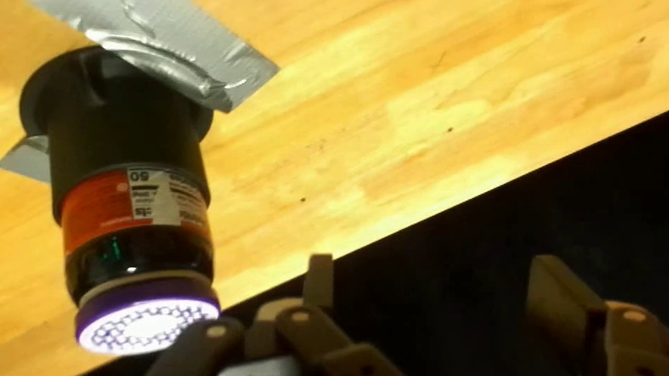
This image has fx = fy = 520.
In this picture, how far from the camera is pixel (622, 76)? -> It's 47.1 cm away.
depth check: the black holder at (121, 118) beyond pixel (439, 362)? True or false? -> false
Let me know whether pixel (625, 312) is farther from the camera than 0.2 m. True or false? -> false
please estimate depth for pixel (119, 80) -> Around 28.6 cm.
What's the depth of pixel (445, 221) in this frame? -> Pixel (445, 221) sits about 82.6 cm away.
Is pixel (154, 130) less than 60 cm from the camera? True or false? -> true
